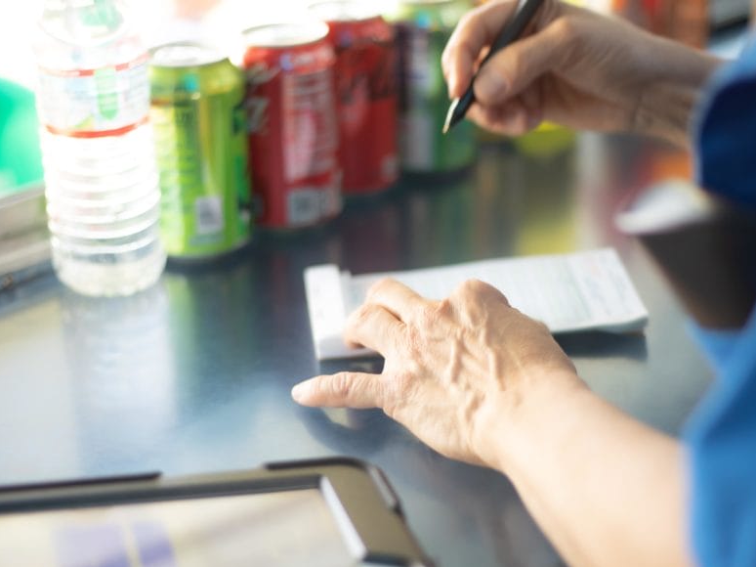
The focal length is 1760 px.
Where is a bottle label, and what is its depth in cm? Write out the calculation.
Location: (95, 99)
Edges: (37, 107), (148, 92)
Apparent size = √((148 − 37)² + (107 − 92)²) = 112 px
True size ≈ 6.0 cm
Depth = focal length × true size / apparent size = 1760 × 6.0 / 112 = 94.3 cm
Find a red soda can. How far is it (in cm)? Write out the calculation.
Location: (291, 123)
Edges: (285, 25), (297, 225)
Apparent size = √((297 − 285)² + (225 − 25)²) = 200 px
True size ≈ 11.6 cm
Depth = focal length × true size / apparent size = 1760 × 11.6 / 200 = 102.1 cm
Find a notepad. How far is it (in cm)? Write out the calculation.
Location: (517, 279)
Edges: (307, 302), (634, 287)
Apparent size = √((634 − 307)² + (302 − 287)²) = 327 px
True size ≈ 18.0 cm
Depth = focal length × true size / apparent size = 1760 × 18.0 / 327 = 96.9 cm
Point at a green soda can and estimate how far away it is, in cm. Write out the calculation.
Location: (199, 152)
Edges: (189, 43), (209, 257)
Apparent size = √((209 − 189)² + (257 − 43)²) = 215 px
True size ≈ 12.0 cm
Depth = focal length × true size / apparent size = 1760 × 12.0 / 215 = 98.2 cm
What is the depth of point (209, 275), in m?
1.013
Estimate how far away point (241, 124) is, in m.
0.996
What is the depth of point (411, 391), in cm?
85.4
